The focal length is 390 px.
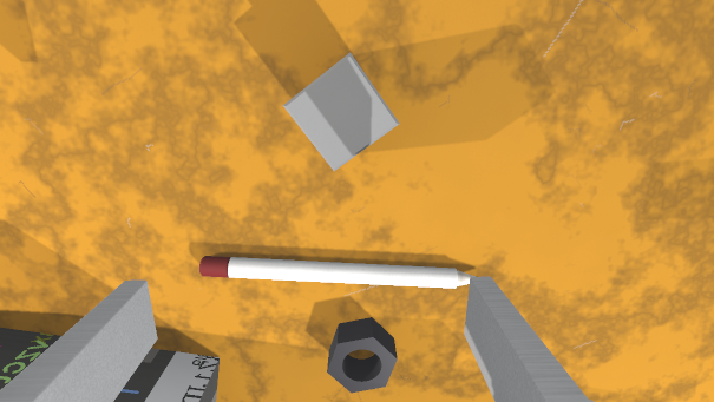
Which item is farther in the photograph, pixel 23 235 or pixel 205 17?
pixel 23 235

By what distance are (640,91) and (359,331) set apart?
17.4 cm

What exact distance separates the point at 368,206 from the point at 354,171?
1.9 cm

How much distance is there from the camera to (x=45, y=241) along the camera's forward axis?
7.79 inches

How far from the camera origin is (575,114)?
179mm

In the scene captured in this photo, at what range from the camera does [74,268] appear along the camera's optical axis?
0.665 ft

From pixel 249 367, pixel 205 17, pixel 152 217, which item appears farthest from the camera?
pixel 249 367

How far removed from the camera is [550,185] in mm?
190

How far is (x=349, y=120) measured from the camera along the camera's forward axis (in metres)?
0.149

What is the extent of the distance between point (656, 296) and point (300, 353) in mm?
195

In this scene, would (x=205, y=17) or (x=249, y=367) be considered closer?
(x=205, y=17)

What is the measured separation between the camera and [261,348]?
219 millimetres

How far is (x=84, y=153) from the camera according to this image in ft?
0.604

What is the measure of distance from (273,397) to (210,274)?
90 mm

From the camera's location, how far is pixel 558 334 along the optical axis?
0.217 m

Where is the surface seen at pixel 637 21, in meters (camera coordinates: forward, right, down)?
(0.167, 0.119, -0.076)

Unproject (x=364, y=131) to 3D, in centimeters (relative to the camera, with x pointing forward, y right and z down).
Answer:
(15.0, 0.3, -2.6)
